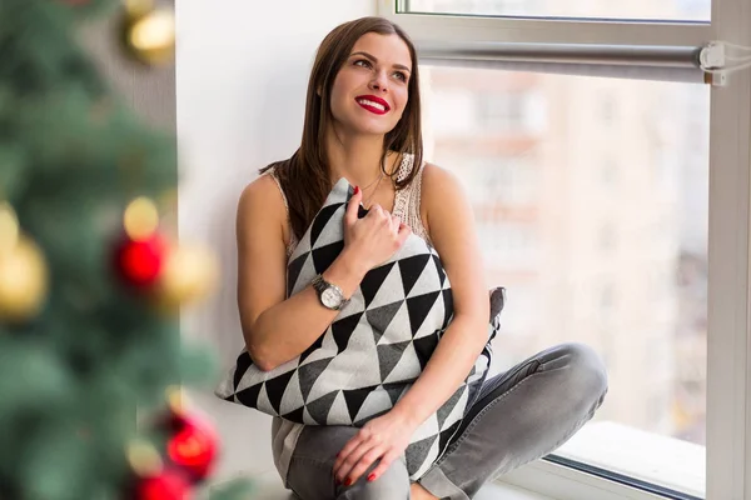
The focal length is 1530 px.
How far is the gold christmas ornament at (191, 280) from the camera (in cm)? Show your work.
Endpoints: (177, 242), (177, 309)
True size ≈ 4.8 cm
Size in the image = 309 - 242 = 67 px
Distance from the camera = focal length × true size / size in the image = 1530 × 4.8 / 67 = 109.6 cm
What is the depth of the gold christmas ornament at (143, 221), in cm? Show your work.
Endpoints: (141, 196), (141, 240)
True size ≈ 3.2 cm
Size in the image = 240 - 196 = 44 px
Distance from the camera = focal length × true size / size in the image = 1530 × 3.2 / 44 = 111.3 cm
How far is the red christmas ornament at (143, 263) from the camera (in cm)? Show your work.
Endpoints: (151, 235), (151, 286)
True size ≈ 3.6 cm
Size in the image = 286 - 235 = 51 px
Distance from the camera = focal length × true size / size in the image = 1530 × 3.6 / 51 = 108.0 cm
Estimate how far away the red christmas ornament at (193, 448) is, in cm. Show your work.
Endpoints: (194, 414), (194, 482)
True size ≈ 5.6 cm
Size in the image = 482 - 414 = 68 px
Distance from the camera = focal length × true size / size in the image = 1530 × 5.6 / 68 = 126.0 cm
